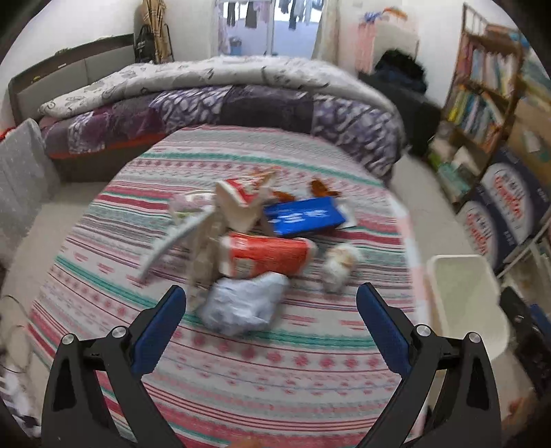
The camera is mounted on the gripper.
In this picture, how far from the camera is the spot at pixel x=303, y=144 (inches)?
20

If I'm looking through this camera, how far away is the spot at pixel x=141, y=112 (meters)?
0.57

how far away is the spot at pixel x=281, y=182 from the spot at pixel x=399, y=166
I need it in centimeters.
96

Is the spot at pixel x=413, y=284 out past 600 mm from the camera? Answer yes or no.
no

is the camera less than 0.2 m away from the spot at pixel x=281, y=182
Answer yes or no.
no

